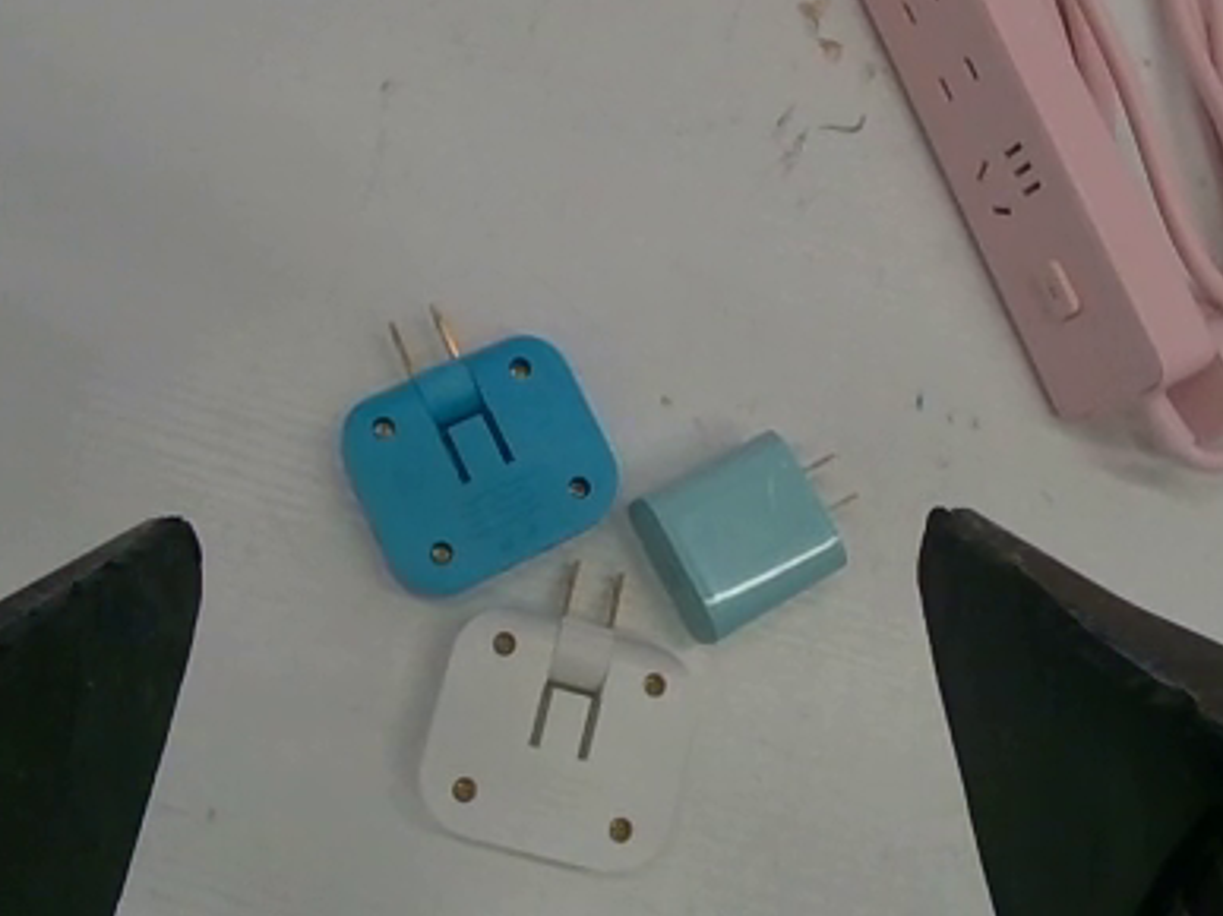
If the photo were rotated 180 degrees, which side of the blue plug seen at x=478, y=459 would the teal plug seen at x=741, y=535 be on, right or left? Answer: left
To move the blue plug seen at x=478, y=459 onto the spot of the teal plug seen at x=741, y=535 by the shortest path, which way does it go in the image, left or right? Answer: right
